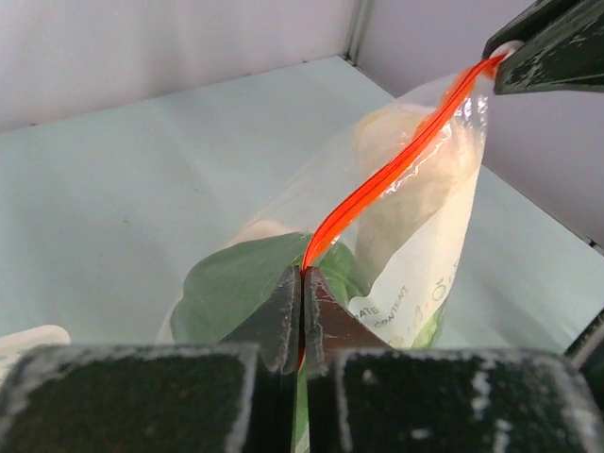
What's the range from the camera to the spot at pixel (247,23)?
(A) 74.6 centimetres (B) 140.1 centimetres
(A) 74.6 centimetres
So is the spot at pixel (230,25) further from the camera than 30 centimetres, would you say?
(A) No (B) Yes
(B) Yes
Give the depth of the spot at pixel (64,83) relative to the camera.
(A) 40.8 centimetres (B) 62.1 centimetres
(B) 62.1 centimetres
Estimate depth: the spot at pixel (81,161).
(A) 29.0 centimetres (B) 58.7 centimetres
(B) 58.7 centimetres
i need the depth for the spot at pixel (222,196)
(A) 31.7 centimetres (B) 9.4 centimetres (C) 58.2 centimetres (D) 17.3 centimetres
(C) 58.2 centimetres
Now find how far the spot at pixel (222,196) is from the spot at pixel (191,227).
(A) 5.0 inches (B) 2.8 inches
(B) 2.8 inches
